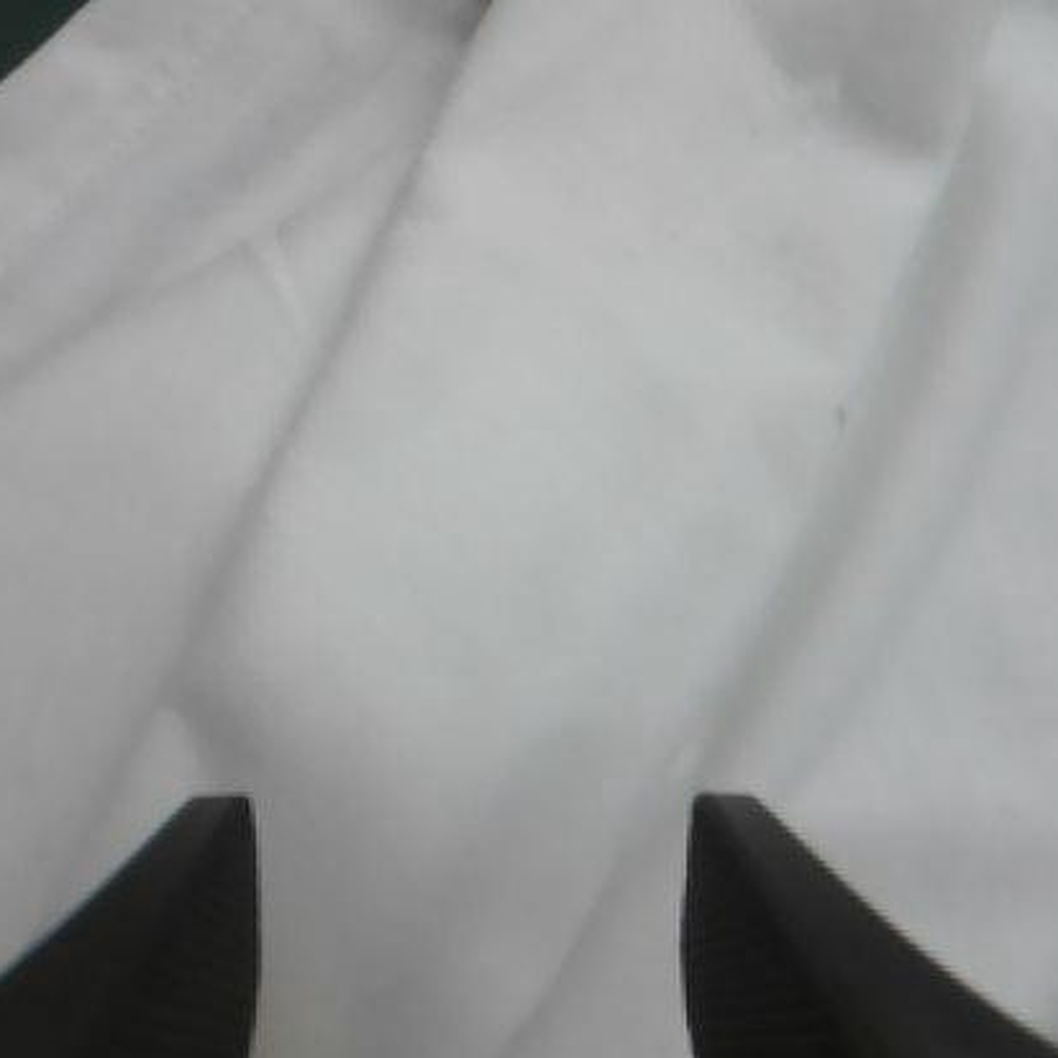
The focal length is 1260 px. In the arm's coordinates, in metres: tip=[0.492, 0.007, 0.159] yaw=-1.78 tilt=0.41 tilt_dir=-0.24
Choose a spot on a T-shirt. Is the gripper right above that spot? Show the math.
T-shirt: pixel (505, 513)
Where the gripper would land: (476, 813)
Error right in the image: about 0.005 m
Error up in the image: about 0.039 m
Image right, in the arm's axes = (cos(yaw), sin(yaw)) = (cos(-1.78), sin(-1.78)) = (-0.208, -0.978)
Image up, in the arm's axes = (-sin(yaw), cos(yaw)) = (0.978, -0.208)
Move = error right * image right + error up * image up = 0.005 * (-0.208, -0.978) + 0.039 * (0.978, -0.208) = (0.037, -0.013) m
Target = tip + move = (0.492, 0.007) + (0.037, -0.013) = (0.529, -0.006) m
Distance to move = sqrt(0.037^2 + (-0.013)^2) = 0.039 m
Lined up (within 0.02 m)? 0.039 >= 0.02, so no
